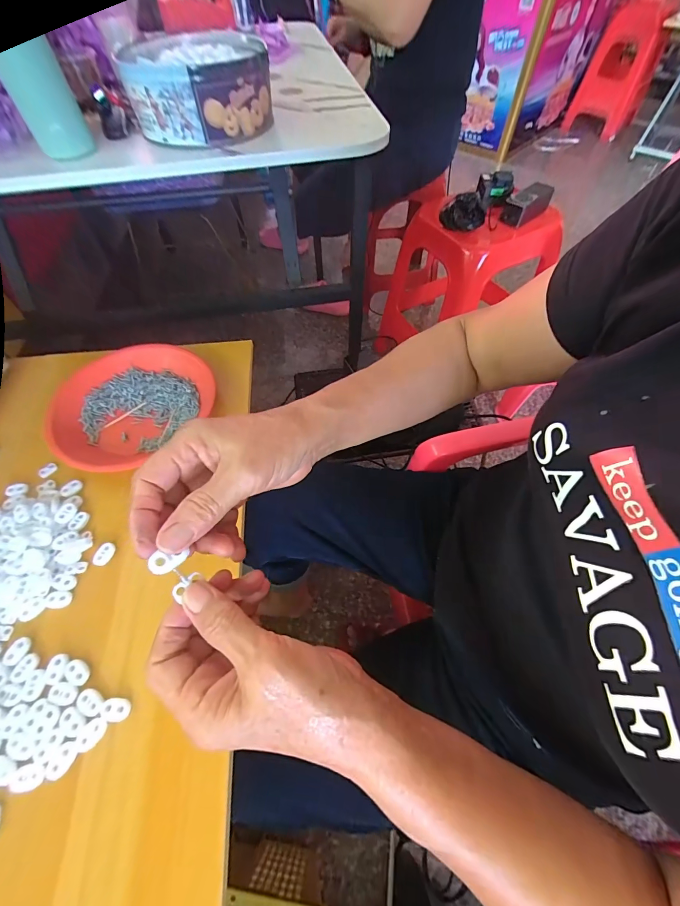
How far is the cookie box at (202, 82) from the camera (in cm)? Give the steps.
Edges: (118, 76), (270, 76)
Real size ≈ 21.7 cm
Apparent size = 270 - 118 = 152 px
Focal length ≈ 350 px
Distance = focal length * real size / apparent size = 350 * 21.7 / 152 = 50.0 cm
